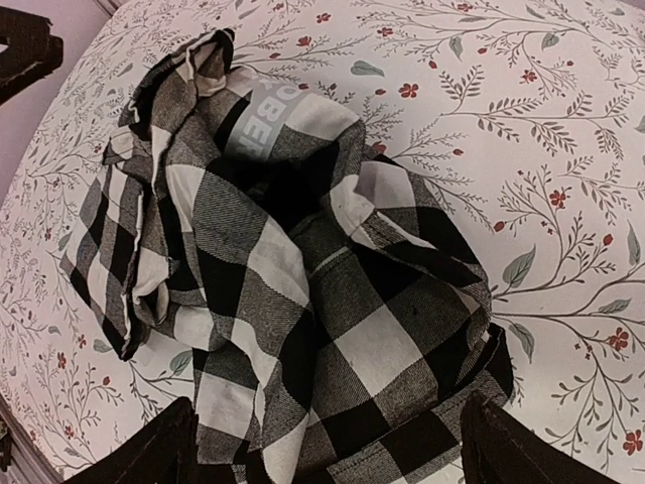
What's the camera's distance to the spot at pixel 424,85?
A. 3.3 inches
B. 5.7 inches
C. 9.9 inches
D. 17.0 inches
C. 9.9 inches
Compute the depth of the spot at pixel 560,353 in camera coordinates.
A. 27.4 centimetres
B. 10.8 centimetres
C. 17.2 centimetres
C. 17.2 centimetres
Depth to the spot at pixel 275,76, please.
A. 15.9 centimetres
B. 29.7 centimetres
B. 29.7 centimetres
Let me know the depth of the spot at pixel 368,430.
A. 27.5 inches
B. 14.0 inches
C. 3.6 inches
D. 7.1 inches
D. 7.1 inches
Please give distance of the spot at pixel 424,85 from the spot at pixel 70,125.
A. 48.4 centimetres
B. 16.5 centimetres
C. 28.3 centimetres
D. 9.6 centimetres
A. 48.4 centimetres
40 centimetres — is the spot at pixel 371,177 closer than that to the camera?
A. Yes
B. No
A. Yes
